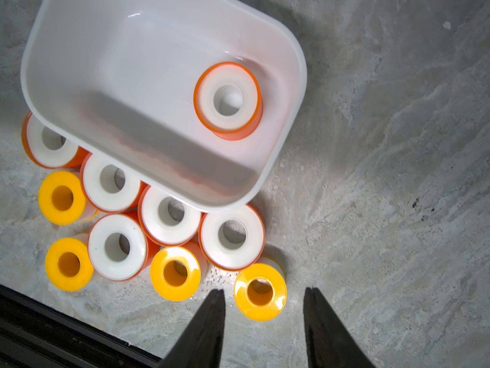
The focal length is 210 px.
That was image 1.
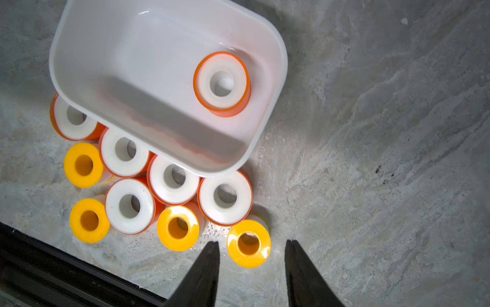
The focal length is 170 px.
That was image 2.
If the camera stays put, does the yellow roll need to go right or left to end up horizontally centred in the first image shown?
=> right
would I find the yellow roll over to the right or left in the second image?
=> left
